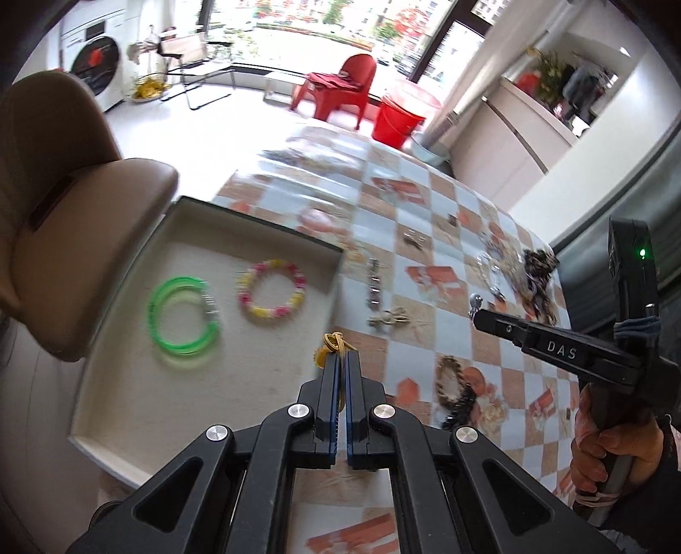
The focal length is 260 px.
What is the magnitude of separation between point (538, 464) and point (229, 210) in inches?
23.06

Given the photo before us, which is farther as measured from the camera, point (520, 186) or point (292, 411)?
point (520, 186)

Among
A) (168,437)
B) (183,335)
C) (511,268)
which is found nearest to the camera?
(168,437)

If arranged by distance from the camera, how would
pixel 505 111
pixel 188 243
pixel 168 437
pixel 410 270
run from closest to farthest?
pixel 168 437
pixel 188 243
pixel 410 270
pixel 505 111

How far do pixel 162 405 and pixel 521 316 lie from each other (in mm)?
540

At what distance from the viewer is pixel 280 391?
0.229 meters

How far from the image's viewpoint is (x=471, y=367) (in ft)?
1.032

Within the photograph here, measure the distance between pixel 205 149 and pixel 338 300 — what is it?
1.316 m

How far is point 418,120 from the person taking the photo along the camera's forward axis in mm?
1383

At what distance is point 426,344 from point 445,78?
205.3cm

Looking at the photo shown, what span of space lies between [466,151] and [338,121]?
91.1 centimetres

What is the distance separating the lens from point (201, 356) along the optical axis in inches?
8.49

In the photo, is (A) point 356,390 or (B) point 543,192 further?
(B) point 543,192

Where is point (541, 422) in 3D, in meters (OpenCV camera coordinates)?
(0.338, 0.224, 0.312)

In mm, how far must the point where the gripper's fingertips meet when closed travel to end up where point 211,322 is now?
152

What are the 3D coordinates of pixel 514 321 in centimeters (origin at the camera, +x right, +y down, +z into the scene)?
(13.0, 2.3, 16.9)

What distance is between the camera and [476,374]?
0.313 metres

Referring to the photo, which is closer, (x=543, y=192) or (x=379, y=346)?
(x=379, y=346)

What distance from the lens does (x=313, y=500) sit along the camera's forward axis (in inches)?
7.44

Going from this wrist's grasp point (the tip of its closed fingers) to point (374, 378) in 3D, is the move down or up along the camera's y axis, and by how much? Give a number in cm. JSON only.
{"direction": "down", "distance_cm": 5.7}

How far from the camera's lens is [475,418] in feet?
0.920

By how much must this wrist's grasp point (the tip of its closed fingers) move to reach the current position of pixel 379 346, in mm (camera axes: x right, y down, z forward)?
(40, 26, 157)

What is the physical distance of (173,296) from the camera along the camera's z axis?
229mm

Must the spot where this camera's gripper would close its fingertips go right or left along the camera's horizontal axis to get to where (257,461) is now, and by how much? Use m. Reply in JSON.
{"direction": "left", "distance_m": 0.023}

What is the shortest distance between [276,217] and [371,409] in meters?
0.294

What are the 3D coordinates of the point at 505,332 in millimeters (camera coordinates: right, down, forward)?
(126, 32, 176)

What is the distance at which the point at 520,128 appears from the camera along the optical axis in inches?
37.20
